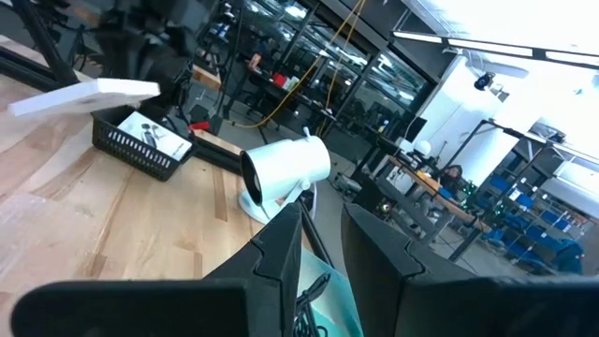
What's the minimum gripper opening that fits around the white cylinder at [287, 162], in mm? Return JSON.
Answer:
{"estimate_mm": 90}
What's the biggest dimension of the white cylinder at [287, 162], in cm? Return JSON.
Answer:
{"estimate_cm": 17.2}
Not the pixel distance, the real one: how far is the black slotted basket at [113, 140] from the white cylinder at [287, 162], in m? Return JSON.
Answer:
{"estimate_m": 0.281}
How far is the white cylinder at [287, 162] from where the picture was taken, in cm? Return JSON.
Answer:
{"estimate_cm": 54.9}
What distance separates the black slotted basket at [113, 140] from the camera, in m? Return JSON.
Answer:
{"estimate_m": 0.469}
